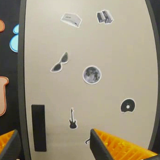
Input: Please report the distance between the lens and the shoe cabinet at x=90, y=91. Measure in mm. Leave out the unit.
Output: 345
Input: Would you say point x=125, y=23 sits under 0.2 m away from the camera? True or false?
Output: false
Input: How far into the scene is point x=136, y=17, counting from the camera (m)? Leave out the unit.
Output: 0.350
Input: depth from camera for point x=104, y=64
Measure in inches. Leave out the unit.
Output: 13.5
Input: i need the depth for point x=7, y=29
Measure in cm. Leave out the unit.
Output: 80.6
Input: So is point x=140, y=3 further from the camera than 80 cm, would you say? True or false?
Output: false
